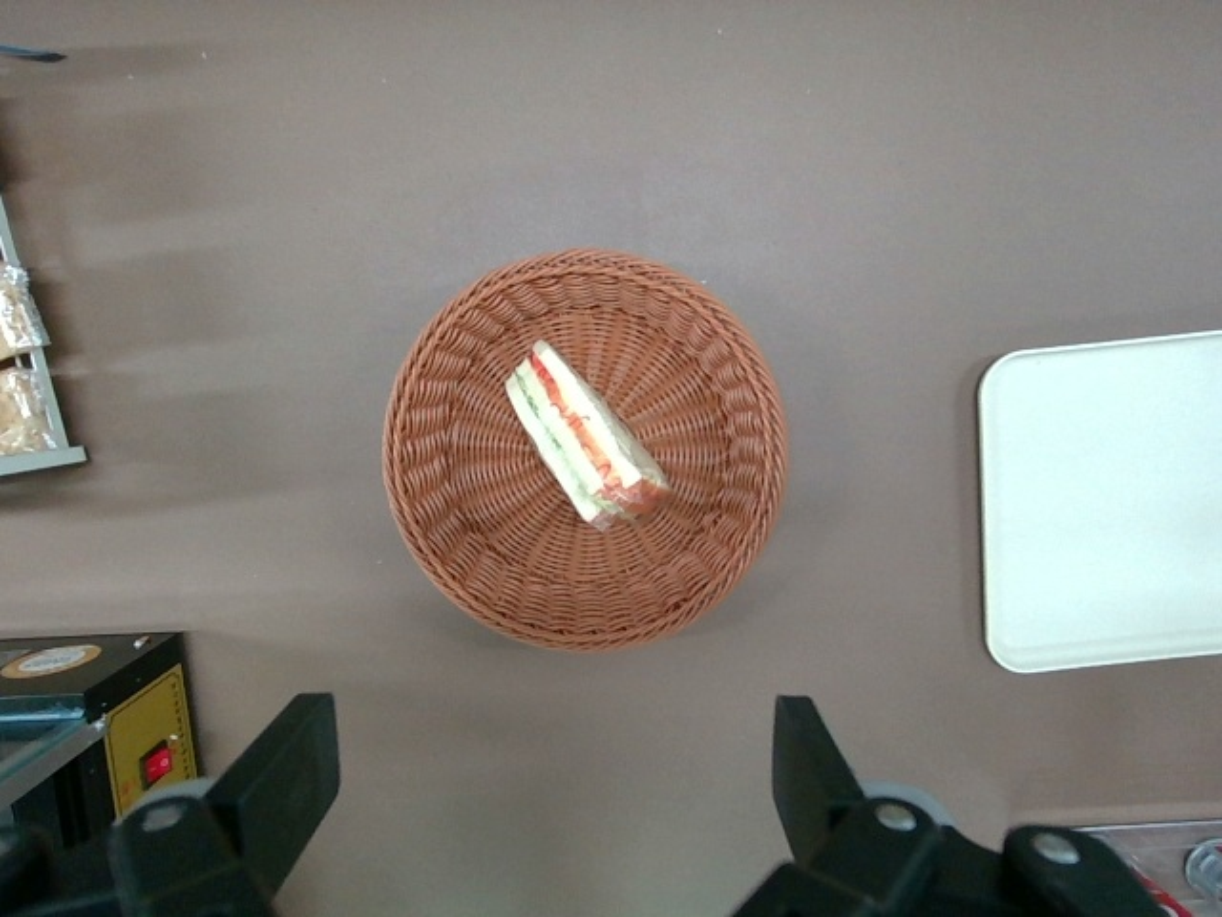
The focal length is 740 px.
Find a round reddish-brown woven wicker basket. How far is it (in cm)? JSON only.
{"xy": [451, 516], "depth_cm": 57.7}
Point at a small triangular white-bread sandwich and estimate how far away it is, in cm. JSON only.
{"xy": [583, 436], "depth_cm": 48.3}
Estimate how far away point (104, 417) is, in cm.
58.9
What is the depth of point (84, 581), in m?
0.609
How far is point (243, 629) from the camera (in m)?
0.614
